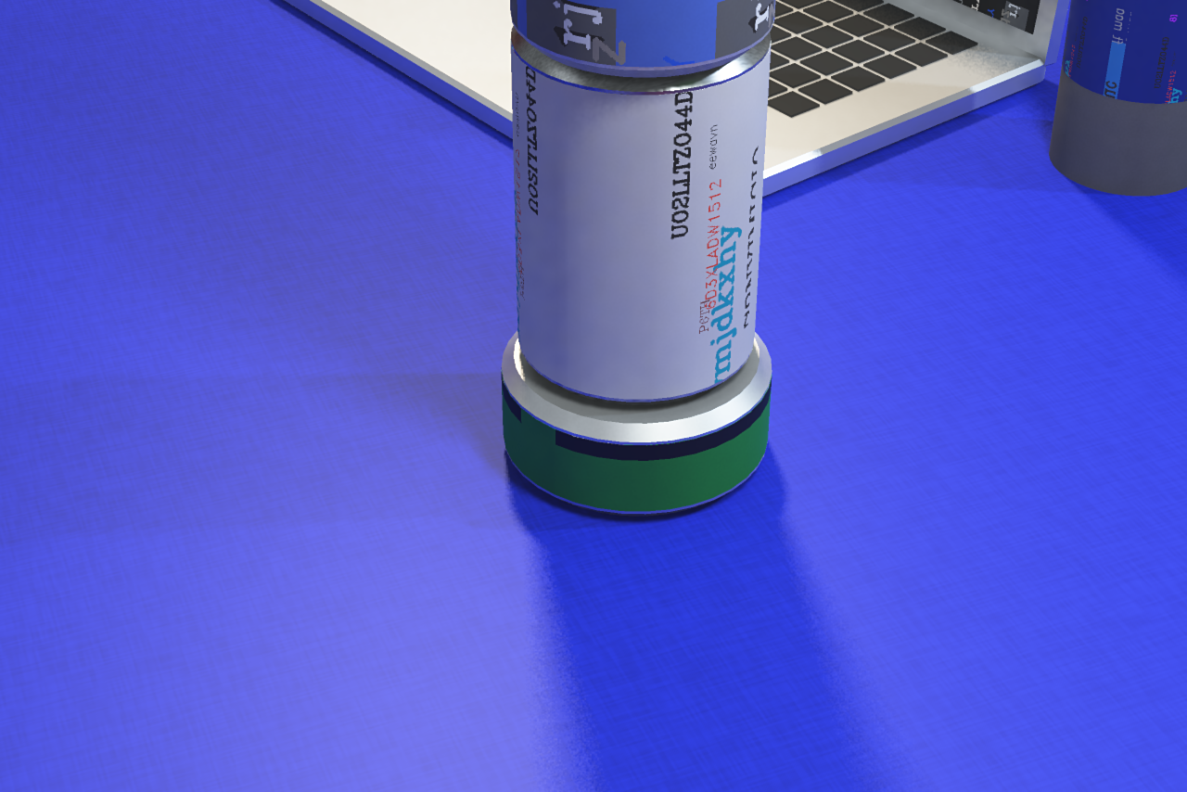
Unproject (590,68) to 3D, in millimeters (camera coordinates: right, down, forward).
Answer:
(-1, -88, 534)

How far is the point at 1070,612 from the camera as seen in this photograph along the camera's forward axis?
576 mm

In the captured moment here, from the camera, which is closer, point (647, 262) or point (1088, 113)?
point (647, 262)

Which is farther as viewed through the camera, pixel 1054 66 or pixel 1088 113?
pixel 1054 66

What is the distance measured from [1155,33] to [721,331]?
0.833 ft

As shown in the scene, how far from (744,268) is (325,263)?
207 millimetres

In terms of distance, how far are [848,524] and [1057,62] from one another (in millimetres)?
350

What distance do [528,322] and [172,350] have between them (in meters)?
0.152

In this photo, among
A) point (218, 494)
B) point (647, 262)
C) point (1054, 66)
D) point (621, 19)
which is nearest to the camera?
point (621, 19)

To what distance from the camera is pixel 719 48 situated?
53.1 cm

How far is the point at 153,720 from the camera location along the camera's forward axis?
0.539 metres

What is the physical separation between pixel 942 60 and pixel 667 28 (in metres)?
0.356

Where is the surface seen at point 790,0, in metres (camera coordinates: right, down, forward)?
(0.089, -0.179, 0.900)

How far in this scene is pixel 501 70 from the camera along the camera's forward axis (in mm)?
843

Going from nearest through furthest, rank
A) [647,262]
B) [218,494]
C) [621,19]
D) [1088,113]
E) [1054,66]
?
1. [621,19]
2. [647,262]
3. [218,494]
4. [1088,113]
5. [1054,66]

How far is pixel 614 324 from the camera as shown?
0.579m

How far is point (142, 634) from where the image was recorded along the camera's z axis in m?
0.567

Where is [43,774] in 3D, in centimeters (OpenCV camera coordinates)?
(-14.4, 9.9, 52.2)

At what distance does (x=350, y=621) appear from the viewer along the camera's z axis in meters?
0.572

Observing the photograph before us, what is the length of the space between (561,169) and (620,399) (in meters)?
0.076

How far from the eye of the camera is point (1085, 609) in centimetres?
57.7

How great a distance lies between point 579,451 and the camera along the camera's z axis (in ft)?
1.961
